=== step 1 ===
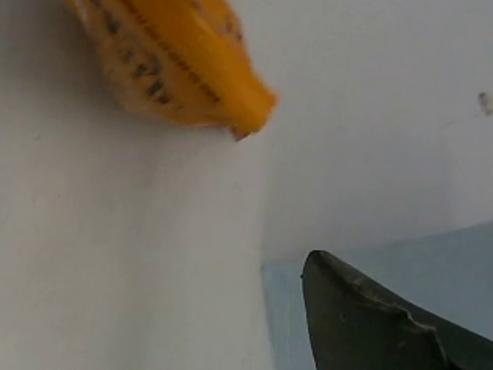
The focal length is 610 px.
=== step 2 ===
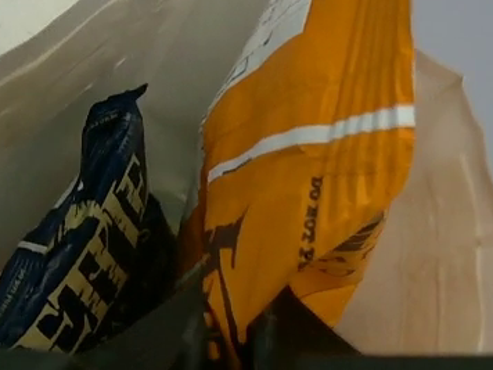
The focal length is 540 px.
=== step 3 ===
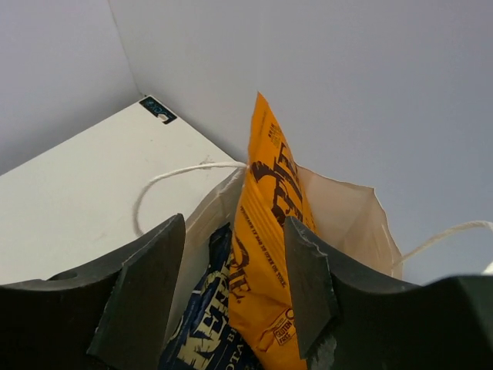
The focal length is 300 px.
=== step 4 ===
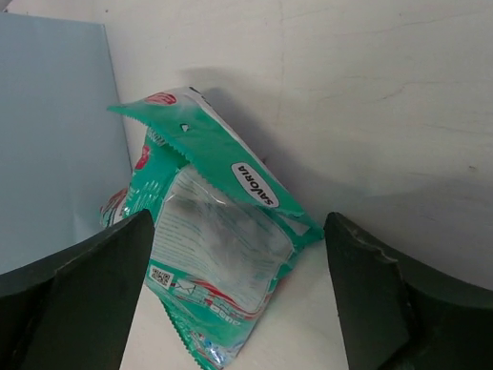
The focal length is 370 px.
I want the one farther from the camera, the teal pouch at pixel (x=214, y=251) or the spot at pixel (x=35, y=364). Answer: The teal pouch at pixel (x=214, y=251)
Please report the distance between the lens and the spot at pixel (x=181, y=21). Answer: ~21.9 cm
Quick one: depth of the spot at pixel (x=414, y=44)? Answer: ~11.6 cm
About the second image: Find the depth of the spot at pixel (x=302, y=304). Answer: ~10.2 cm
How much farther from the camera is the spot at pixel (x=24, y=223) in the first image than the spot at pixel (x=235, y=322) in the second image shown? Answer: 24.0 cm
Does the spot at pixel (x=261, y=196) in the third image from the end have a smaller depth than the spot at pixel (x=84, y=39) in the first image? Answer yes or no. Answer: Yes
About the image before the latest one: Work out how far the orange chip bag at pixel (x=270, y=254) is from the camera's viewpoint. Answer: ~17.4 cm
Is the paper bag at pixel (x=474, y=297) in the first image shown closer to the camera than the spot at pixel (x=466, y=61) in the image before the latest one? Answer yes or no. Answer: No
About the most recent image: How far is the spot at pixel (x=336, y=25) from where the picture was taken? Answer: ~13.7 cm
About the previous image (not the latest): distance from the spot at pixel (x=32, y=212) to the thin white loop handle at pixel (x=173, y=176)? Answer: ~26.3 cm
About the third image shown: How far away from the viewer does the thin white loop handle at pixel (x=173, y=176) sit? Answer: ~59.7 cm
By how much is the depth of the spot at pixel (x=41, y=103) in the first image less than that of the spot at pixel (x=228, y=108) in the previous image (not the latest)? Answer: 18.1 cm
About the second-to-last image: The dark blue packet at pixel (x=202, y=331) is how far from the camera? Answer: ~26.9 cm
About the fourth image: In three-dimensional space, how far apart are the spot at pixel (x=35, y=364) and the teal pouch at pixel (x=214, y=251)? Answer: ~8.9 cm
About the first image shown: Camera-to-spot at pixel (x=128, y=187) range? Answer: ~38.6 cm
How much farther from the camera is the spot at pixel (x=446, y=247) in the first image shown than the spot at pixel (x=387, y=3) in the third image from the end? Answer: 24.0 cm
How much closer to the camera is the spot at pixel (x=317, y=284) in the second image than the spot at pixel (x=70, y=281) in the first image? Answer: 23.1 cm
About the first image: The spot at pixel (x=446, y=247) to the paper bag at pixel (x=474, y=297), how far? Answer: ~2.8 cm
